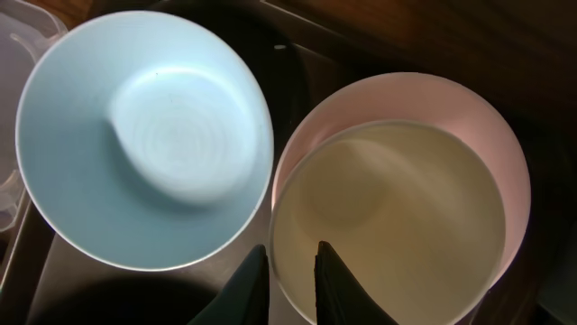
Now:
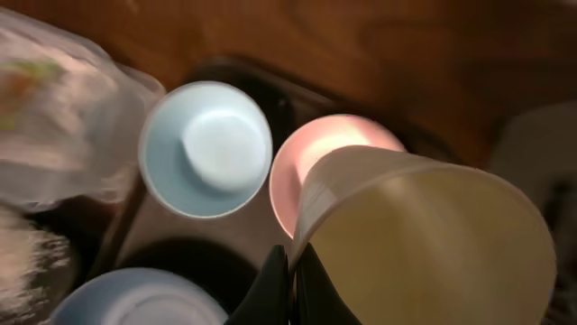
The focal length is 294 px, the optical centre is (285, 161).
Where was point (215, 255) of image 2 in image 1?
[184, 300]
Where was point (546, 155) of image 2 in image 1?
out of view
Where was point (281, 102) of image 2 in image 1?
[279, 46]
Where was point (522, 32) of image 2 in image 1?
out of view
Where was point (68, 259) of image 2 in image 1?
out of view
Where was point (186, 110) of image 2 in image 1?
[109, 64]
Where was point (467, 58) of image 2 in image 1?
out of view
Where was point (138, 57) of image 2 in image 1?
out of view
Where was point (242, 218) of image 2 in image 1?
hidden
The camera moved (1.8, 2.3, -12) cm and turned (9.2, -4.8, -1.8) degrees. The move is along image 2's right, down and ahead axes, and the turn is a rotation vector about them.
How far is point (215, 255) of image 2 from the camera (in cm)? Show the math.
In image 1: (184, 300)
Lens distortion: small
Corrected for the turn = (184, 300) rotated by (-9.2, 4.8, 1.8) degrees = (197, 355)
Shift in y = 355 − 255 = 100 px
Pixels from centre = 355 − 161 = 194 px
Depth = (focal length × move down − pixels from centre × move ahead) ÷ shift = (294 × 2.3 − 194 × (-12)) ÷ 100 = (676.2 − (-2328)) ÷ 100 = 3004.2 ÷ 100 = 30.0 cm
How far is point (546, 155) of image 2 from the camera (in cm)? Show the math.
In image 1: out of view, so can't triangulate
Estimated depth ≈ 23.5 cm
